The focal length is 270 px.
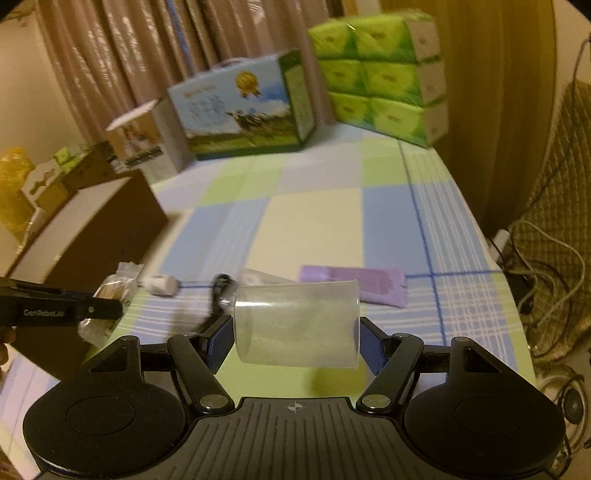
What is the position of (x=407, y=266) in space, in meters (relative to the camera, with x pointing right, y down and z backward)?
(0.127, 0.012, -0.293)

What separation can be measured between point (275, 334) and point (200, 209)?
0.393m

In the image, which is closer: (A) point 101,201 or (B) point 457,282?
(B) point 457,282

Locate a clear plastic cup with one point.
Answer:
(299, 325)

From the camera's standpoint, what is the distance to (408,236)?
321 millimetres

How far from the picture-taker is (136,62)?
108.6 centimetres

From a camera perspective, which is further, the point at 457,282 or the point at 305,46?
the point at 305,46

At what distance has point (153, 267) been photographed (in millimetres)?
393

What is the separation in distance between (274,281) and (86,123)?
2.050 meters

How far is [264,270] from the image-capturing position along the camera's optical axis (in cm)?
34.0

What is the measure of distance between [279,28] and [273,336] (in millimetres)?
1427

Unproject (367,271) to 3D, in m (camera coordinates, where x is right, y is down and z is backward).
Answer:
(0.080, 0.018, -0.297)

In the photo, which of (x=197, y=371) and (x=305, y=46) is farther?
(x=305, y=46)

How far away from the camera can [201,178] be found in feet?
1.833

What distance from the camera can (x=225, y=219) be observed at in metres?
0.430

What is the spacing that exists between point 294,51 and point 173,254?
44.8cm

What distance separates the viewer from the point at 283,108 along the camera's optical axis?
46.7 cm

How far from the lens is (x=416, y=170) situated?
1.339 ft
